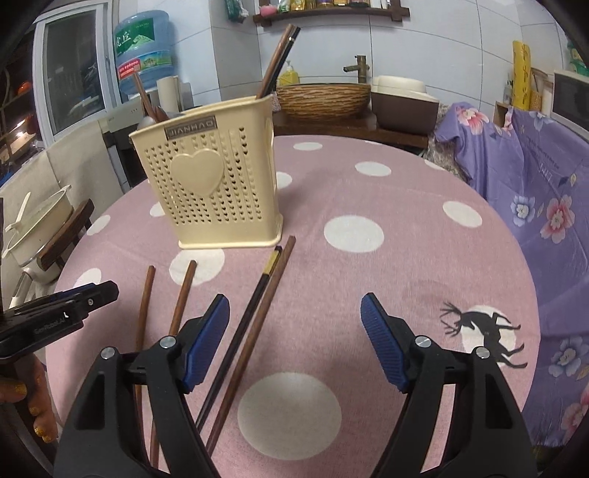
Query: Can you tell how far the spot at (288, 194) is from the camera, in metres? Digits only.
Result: 0.340
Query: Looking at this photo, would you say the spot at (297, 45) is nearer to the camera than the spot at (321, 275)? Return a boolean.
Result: false
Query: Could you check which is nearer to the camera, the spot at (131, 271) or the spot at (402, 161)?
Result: spot at (131, 271)
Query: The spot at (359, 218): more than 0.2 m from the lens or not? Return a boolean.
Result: true
